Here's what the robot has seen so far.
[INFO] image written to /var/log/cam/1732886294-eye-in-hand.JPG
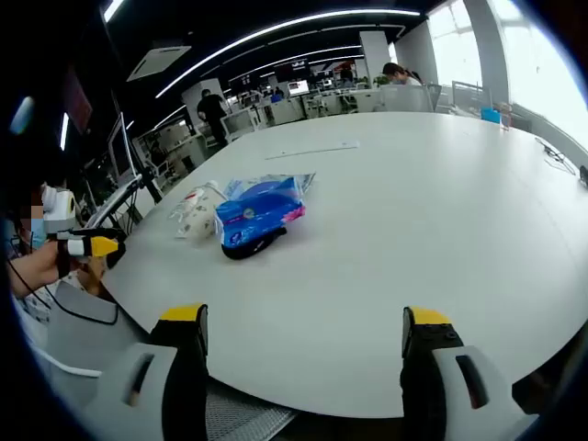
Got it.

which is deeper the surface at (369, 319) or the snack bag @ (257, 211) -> The snack bag @ (257, 211)
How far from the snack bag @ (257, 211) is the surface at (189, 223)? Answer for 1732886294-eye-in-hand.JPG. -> Roughly 0.14 m
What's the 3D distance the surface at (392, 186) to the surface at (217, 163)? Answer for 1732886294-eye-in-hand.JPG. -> Roughly 0.72 m
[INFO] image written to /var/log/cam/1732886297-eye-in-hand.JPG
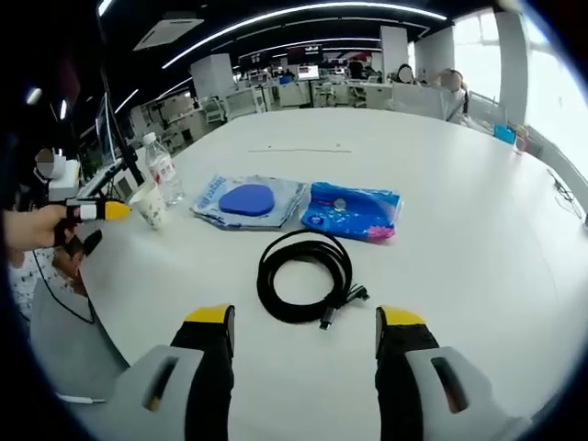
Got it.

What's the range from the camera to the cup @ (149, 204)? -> Roughly 0.29 m
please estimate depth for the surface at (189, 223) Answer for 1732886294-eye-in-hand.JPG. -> Roughly 0.30 m
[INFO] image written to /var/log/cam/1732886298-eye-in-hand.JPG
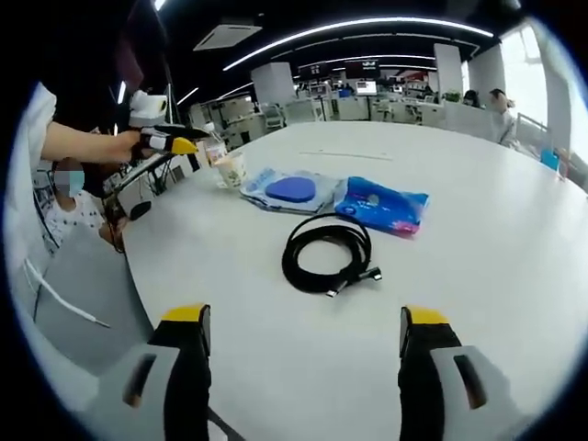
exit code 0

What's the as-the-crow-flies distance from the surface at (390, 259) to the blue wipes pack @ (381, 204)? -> Roughly 0.10 m
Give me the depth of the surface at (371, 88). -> Roughly 2.55 m
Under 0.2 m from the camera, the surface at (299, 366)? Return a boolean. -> True
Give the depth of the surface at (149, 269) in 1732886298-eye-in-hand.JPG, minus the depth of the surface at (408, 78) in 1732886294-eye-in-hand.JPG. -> -1.00 m
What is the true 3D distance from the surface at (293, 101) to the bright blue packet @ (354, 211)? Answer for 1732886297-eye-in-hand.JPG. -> Roughly 4.65 m
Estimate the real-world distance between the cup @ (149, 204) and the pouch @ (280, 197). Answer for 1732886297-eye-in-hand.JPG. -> Roughly 0.26 m
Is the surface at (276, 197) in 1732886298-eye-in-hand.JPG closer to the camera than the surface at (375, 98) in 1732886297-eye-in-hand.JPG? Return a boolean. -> True
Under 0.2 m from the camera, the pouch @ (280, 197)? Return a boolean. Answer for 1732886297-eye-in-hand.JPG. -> False
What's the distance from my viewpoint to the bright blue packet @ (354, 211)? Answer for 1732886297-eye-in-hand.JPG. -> Roughly 0.27 m
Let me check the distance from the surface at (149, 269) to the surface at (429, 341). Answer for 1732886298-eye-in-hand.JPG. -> Roughly 0.40 m
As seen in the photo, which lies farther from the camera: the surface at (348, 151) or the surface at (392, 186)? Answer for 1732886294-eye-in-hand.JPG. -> The surface at (348, 151)
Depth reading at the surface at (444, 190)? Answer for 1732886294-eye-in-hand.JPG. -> Roughly 0.28 m
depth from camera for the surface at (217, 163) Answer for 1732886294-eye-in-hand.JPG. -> Roughly 0.76 m
